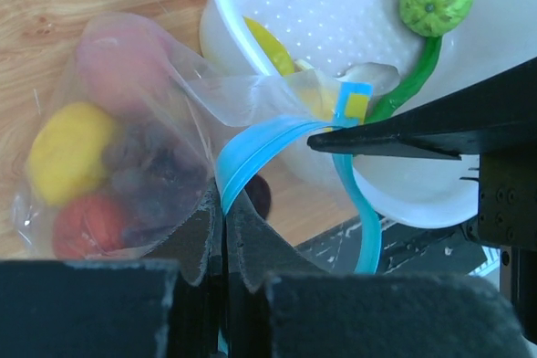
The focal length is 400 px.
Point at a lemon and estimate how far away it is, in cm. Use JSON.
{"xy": [67, 170], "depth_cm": 29.3}
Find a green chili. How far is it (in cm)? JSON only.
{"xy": [391, 101], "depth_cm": 42.0}
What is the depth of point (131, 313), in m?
0.03
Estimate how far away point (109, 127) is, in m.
0.31
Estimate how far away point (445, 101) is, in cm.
13.6
